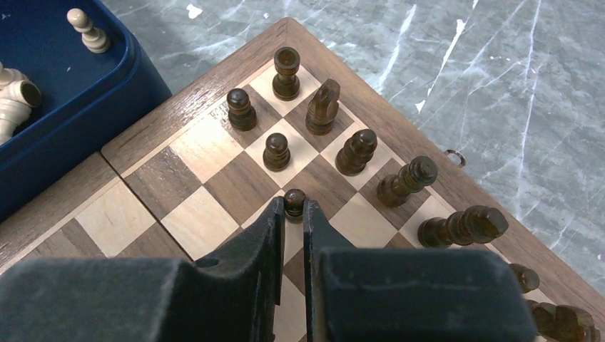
Measured against the claw, the board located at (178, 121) lies left.
The dark pawn lies roughly 5 millimeters from the fingertips.
Measured from the camera, the board is 177 millimeters away.
